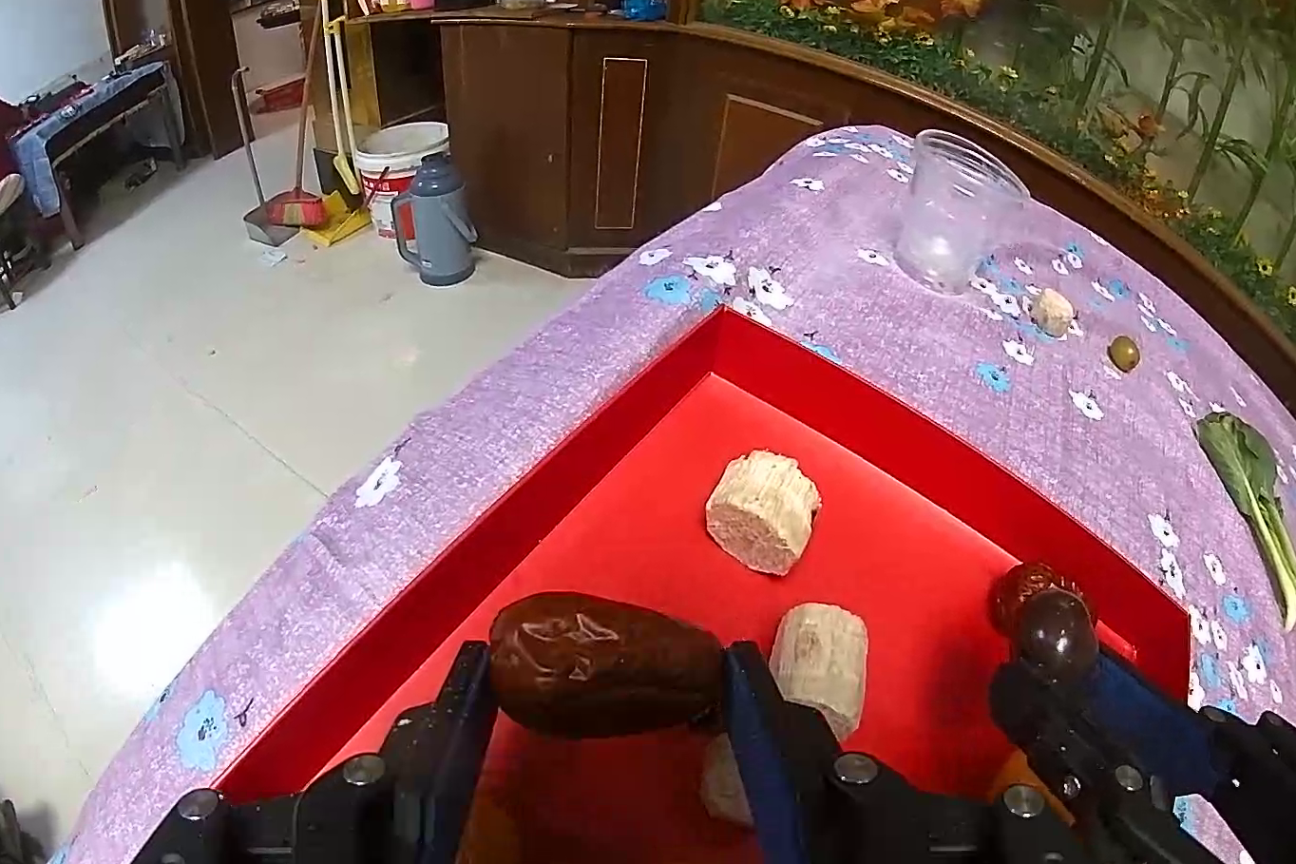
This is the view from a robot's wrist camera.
### Suppose a robot must pull the red tray at x=921, y=520, not push it, so it lines up with the image centre. Which side of the red tray at x=921, y=520 should the gripper hold, left or right?
Left.

### Dragging the round dark fruit at x=1057, y=641 to the right in the image: away from the centre or toward the centre?
Away from the centre.

